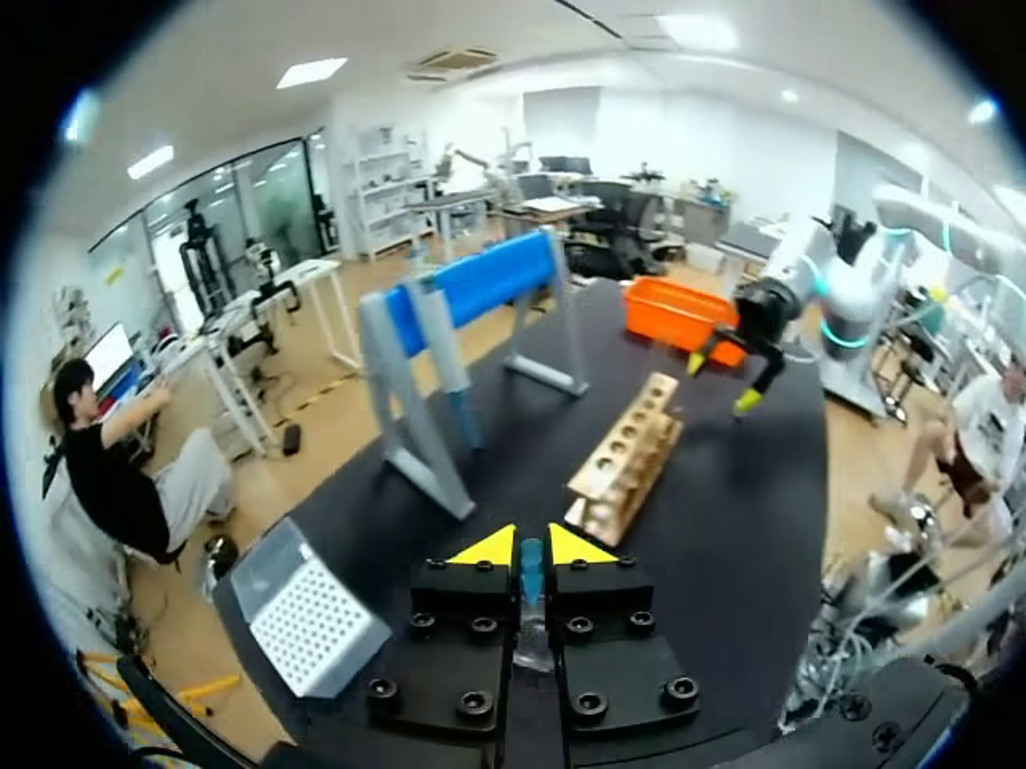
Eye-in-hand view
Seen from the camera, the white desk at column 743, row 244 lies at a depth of 153.6 cm.
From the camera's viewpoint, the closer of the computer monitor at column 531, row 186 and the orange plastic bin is the orange plastic bin.
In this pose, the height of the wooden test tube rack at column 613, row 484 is 8.5 cm.
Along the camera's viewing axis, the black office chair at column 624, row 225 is 185.9 cm out.
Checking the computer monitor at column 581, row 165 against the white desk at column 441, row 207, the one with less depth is the white desk.
